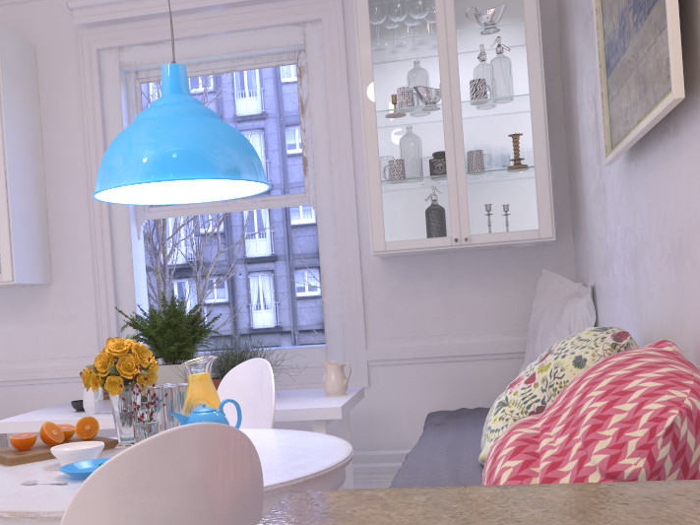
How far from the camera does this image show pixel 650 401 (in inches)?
64.0

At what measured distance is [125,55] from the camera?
4698 mm

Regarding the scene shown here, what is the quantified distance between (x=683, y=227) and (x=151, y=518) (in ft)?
4.63

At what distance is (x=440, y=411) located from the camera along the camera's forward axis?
13.5 ft

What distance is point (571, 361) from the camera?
7.61 feet

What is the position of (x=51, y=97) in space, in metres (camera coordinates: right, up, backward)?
(-1.62, 0.90, -4.71)

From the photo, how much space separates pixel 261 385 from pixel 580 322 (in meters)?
1.45

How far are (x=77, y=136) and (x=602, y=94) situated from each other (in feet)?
9.69

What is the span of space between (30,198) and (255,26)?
148 cm

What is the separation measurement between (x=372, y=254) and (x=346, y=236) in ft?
1.41

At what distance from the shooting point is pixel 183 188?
303 centimetres

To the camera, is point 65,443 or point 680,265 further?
point 65,443

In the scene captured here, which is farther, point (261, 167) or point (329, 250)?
point (329, 250)

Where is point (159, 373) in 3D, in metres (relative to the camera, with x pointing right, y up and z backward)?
(-0.88, -0.51, -3.97)

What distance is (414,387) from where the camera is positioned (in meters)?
4.39

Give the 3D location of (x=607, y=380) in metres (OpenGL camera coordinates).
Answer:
(0.51, -0.24, -1.76)

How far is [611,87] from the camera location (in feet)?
8.51

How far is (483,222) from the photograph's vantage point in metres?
3.98

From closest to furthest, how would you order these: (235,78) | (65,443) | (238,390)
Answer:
(65,443)
(238,390)
(235,78)

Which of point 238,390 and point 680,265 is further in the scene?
point 238,390

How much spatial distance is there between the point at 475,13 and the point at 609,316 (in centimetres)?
154

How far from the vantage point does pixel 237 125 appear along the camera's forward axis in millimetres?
4714

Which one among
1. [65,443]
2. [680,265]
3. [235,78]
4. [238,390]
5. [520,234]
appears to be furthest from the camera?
[235,78]
